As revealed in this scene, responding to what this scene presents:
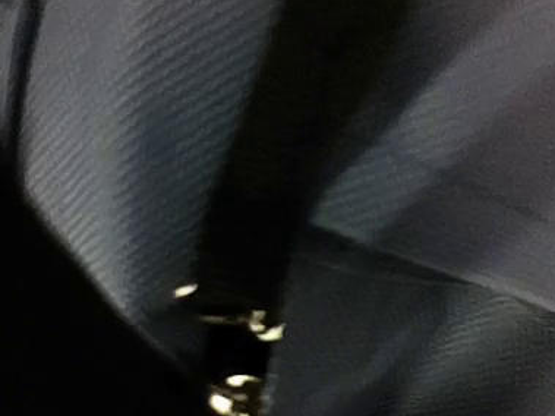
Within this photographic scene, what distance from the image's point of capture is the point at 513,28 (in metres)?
0.081

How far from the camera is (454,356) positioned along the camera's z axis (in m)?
0.098

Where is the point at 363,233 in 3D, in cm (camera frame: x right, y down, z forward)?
(1.6, 0.5, 9.5)

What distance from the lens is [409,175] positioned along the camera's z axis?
91 millimetres

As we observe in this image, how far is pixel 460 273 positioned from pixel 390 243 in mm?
16

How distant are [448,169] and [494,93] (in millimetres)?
17

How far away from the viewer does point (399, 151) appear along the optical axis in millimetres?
89

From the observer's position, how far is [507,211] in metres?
0.090

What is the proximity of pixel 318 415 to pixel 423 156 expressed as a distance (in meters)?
0.054

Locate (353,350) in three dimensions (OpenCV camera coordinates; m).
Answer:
(0.015, 0.028, 0.096)

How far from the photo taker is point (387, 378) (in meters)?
0.097

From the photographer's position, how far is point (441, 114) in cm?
8.7

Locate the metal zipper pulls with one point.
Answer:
[233, 387]

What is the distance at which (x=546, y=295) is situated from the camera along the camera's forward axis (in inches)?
3.64

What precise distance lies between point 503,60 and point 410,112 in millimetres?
20
